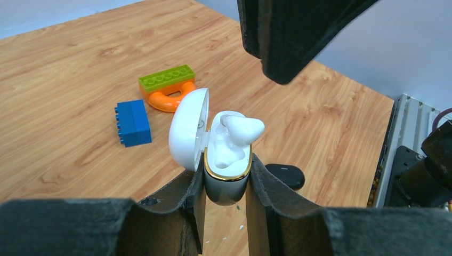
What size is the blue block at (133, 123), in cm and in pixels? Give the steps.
True span ≈ 6.9 cm
Opposite edges: (130, 101), (136, 145)
Span in pixels = sqrt((136 - 130)^2 + (145 - 101)^2) = 44 px
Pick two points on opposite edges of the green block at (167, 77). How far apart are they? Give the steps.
True span ≈ 9.7 cm
Opposite edges: (141, 85), (192, 70)
Span in pixels = sqrt((192 - 141)^2 + (85 - 70)^2) = 53 px
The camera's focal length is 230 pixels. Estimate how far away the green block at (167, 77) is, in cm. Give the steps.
Depth = focal length * true span / span in pixels = 230 * 9.7 / 53 = 42.1 cm
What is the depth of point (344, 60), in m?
0.61
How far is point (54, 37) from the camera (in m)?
0.47
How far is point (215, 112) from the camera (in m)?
0.42
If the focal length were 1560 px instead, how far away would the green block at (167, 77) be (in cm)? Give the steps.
Depth = focal length * true span / span in pixels = 1560 * 9.7 / 53 = 285.5 cm
